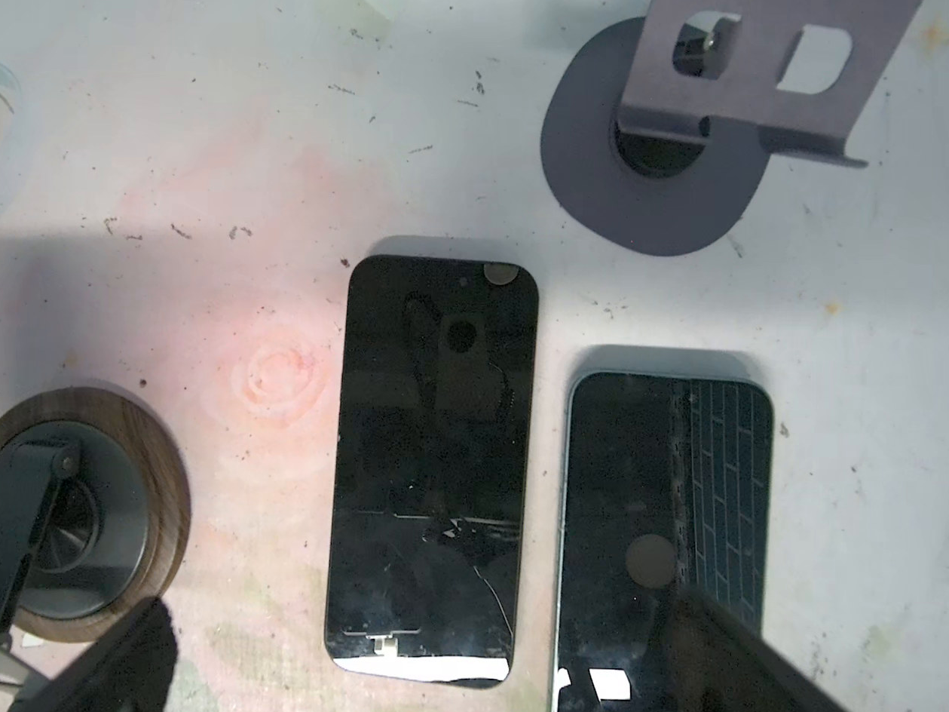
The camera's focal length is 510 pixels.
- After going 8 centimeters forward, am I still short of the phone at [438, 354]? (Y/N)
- Y
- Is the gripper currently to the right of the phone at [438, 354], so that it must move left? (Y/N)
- N
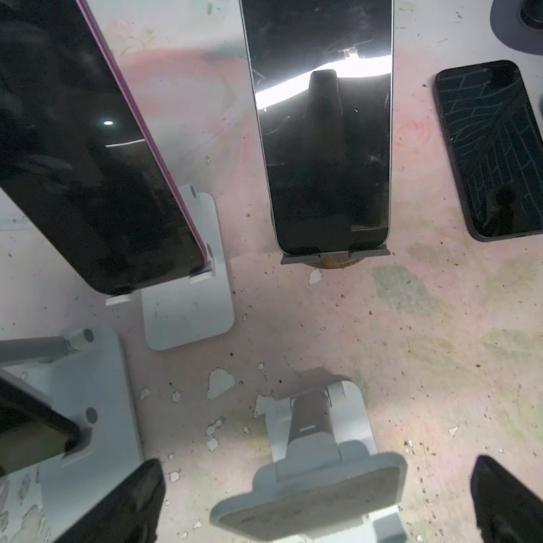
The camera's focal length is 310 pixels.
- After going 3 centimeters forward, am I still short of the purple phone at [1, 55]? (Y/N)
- Y
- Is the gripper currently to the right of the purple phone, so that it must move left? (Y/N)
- Y
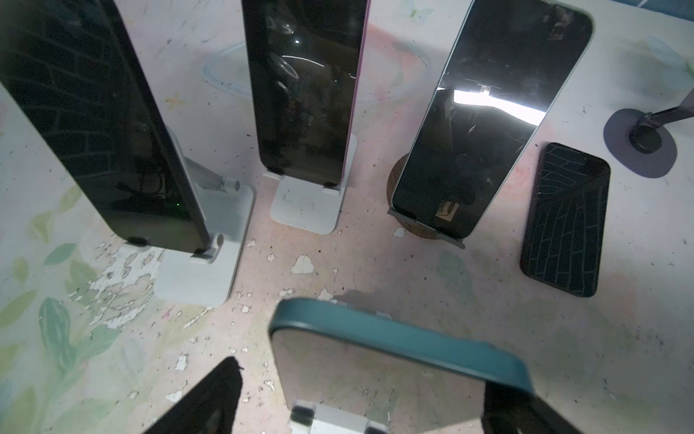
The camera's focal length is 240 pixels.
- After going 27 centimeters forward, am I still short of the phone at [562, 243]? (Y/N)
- N
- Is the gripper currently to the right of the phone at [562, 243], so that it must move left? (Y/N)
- N
